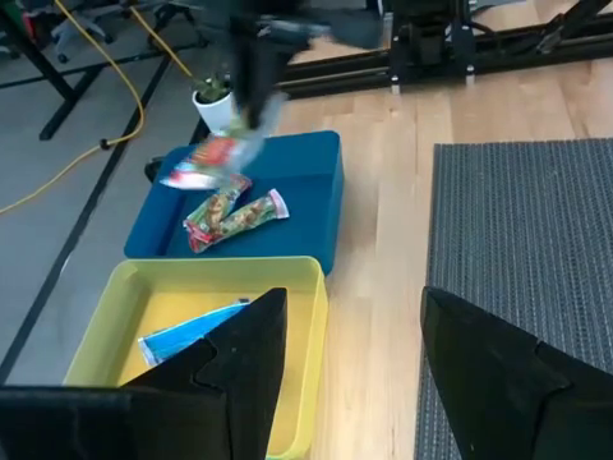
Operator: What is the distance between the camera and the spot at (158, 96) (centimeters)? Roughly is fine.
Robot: 259
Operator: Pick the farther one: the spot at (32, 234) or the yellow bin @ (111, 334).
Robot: spot at (32, 234)
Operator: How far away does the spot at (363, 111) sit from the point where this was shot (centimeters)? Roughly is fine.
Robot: 65
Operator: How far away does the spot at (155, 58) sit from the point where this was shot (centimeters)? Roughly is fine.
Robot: 295
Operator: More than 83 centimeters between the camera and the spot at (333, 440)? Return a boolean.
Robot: False
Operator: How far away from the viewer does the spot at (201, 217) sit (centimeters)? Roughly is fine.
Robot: 53
